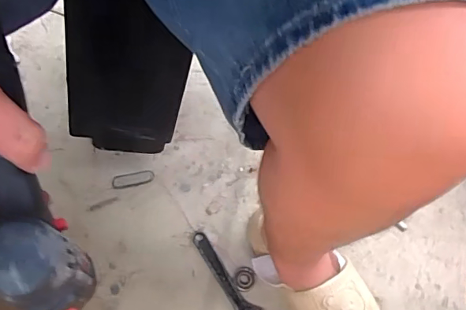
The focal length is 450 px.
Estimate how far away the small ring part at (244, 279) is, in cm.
69.1
